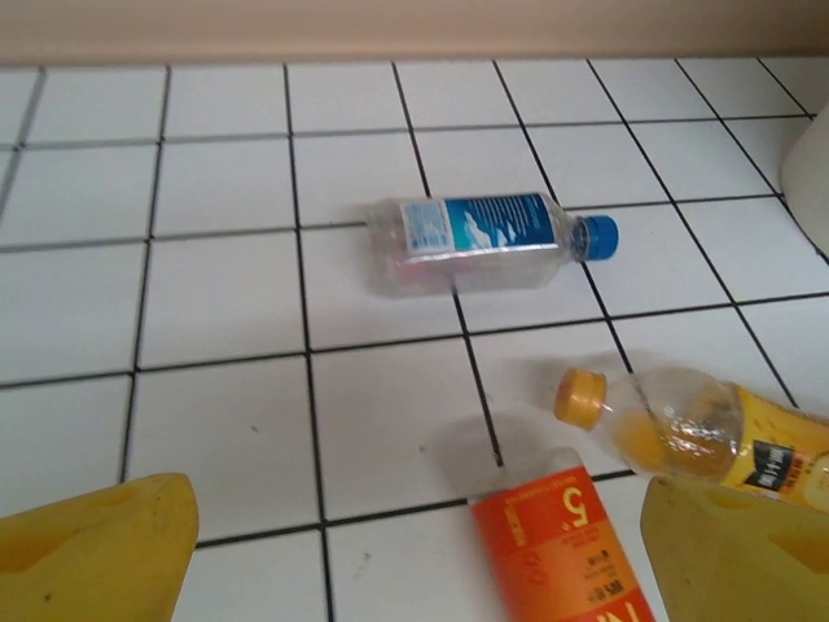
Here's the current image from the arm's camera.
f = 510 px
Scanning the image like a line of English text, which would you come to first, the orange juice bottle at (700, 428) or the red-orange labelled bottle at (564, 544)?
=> the red-orange labelled bottle
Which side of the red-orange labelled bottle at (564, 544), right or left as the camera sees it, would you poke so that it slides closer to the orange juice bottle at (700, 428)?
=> left
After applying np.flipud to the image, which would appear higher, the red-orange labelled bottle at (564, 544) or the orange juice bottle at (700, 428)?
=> the red-orange labelled bottle
